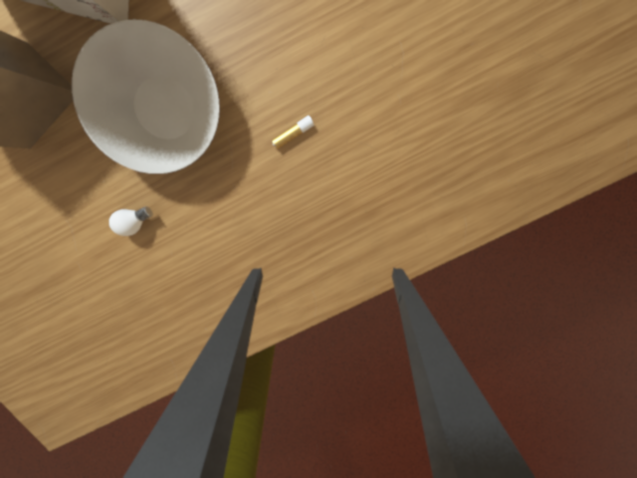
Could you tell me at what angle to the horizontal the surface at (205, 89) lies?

46°.

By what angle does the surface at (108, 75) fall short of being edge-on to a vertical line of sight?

46°.

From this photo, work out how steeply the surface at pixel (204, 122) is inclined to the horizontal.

44°.

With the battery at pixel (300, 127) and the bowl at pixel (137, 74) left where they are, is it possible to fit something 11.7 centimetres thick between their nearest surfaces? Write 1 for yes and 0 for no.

0

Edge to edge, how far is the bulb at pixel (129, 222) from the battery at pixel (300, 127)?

14.3 centimetres.

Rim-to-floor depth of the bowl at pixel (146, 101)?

3.2 centimetres.

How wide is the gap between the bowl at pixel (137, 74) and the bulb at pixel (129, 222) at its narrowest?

4.3 centimetres.

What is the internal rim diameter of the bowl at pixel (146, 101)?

11.9 centimetres.

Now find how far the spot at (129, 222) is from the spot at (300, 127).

19.3 centimetres.

